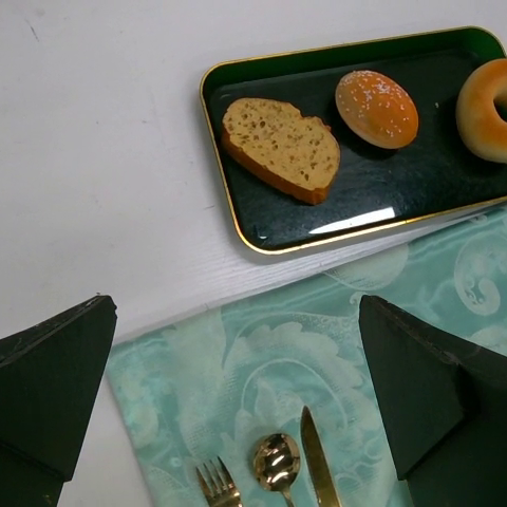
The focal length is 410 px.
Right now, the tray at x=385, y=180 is 28.6 cm from the gripper tips.
